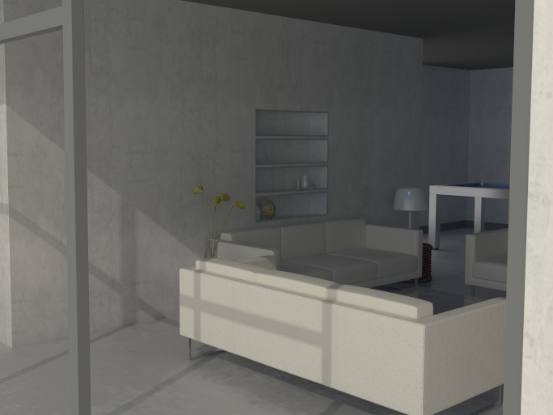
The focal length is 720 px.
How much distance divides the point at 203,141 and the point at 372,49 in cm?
232

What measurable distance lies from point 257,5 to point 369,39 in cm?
175

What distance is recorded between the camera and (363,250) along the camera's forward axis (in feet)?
22.1

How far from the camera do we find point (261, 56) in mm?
6201

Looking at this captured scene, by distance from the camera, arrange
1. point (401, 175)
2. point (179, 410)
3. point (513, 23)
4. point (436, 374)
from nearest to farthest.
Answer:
point (436, 374), point (179, 410), point (513, 23), point (401, 175)

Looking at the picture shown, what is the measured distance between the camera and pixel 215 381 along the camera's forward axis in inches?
166

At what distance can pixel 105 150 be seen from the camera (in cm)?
523

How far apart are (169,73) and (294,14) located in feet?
4.43

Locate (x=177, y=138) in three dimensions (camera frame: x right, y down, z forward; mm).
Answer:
(-786, -545, 5658)

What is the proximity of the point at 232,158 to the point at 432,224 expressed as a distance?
13.2ft

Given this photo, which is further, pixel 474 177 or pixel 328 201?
pixel 474 177

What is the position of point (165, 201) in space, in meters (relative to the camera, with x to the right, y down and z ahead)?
(-0.88, -0.05, 5.62)

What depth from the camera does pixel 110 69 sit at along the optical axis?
17.1 ft

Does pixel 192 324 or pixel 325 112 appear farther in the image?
pixel 325 112

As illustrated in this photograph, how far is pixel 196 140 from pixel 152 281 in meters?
1.19

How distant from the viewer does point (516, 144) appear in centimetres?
95

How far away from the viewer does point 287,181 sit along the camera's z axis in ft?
22.4

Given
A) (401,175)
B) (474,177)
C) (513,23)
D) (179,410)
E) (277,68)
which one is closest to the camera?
(179,410)

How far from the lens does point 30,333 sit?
4.93 meters

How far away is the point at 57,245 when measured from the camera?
5.02 m

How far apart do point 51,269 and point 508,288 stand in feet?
14.6

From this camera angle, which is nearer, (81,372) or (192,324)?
(81,372)

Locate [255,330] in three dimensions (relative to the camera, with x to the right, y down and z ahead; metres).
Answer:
(-0.12, 0.70, 4.09)
